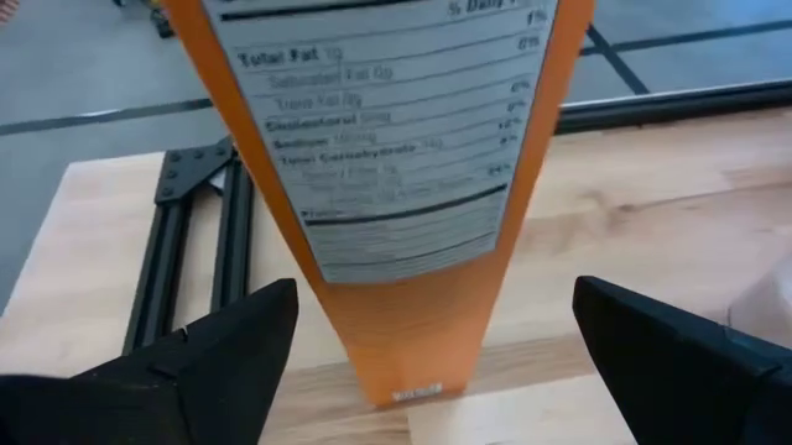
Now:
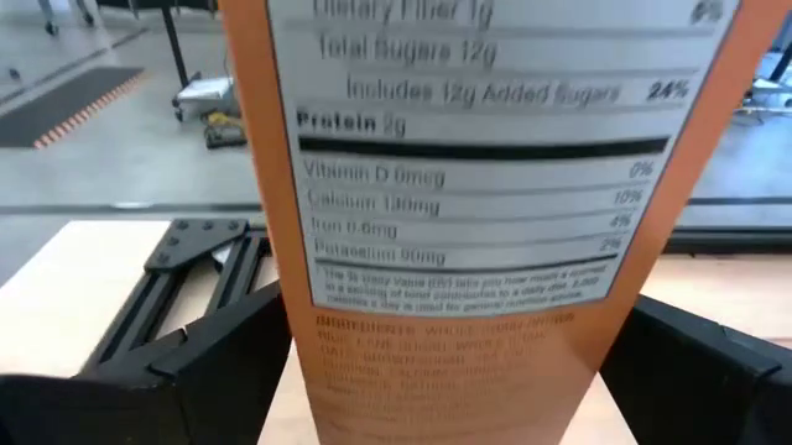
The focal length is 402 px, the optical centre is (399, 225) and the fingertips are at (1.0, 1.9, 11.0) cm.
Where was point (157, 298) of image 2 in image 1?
[174, 231]
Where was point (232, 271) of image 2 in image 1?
[231, 196]
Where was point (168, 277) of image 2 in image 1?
[178, 208]
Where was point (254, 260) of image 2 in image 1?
[247, 187]
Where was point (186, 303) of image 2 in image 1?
[199, 230]
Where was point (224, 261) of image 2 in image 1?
[222, 186]
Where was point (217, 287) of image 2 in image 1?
[222, 214]
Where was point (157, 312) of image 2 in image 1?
[177, 244]
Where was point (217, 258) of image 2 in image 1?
[215, 185]
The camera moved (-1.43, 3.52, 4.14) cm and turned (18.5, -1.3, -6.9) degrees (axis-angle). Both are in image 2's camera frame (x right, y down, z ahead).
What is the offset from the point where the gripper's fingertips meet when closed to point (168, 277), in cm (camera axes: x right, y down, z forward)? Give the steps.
Match in image 1: (178, 208)
Lens distortion: small
With the camera's turn undone = (178, 208) rotated by (-18.5, 1.3, 6.9) degrees = (179, 313)
Parallax in y = 313 - 277 = 36 px
Pixels from centre = 313 - 225 = 88 px
Depth = (focal length * move down - pixels from centre * move ahead) / parallax = (402 * 3.52 - 88 * 4.14) / 36 = (1415.04 - 364.32) / 36 = 1050.72 / 36 = 29.2 cm
Right of the camera ≈ -17.0 cm
Down from the camera ≈ 3.8 cm
From the fingertips = (right, down, depth) - fingertips = (-17.0, 3.8, 29.2) - (1.0, 1.9, 11.0) = (-18.0, 1.9, 18.2) cm
Would the fingertips close on that exact spot? no
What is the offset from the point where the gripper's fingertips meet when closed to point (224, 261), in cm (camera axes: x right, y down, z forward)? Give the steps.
Match in image 1: (222, 186)
Lens distortion: small
With the camera's turn undone = (222, 186) rotated by (-18.5, 1.3, 6.9) degrees = (229, 296)
Parallax in y = 296 - 261 = 35 px
Pixels from centre = 296 - 225 = 71 px
Depth = (focal length * move down - pixels from centre * move ahead) / parallax = (402 * 3.52 - 71 * 4.14) / 35 = (1415.04 - 293.94) / 35 = 1121.1 / 35 = 32.0 cm
Right of the camera = (x - centre x) * depth / focal length = (224 - 399) * 32.0 / 402 = -13.9 cm
Down from the camera = (y - centre y) * depth / focal length = (261 - 225) * 32.0 / 402 = 2.9 cm
From the fingertips = (right, down, depth) - fingertips = (-13.9, 2.9, 32.0) - (1.0, 1.9, 11.0) = (-14.9, 1.0, 21.0) cm
Would the fingertips close on that exact spot? no
